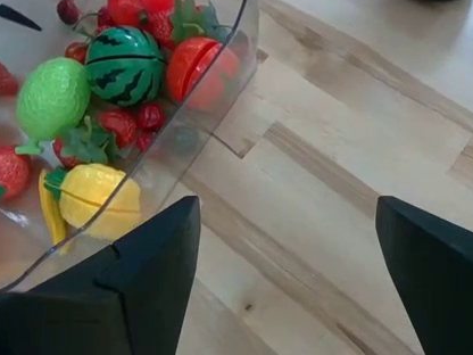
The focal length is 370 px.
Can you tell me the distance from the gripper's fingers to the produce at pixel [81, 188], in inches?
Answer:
7.4 in
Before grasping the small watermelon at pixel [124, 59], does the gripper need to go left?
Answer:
Yep
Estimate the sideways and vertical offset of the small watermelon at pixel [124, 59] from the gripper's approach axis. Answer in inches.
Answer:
Left by 4.4 in and up by 0.9 in
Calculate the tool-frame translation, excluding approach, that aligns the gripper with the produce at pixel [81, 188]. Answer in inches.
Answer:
Left by 5.2 in and down by 2.1 in
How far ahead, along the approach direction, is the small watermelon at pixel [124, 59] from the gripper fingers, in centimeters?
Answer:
17.8 cm
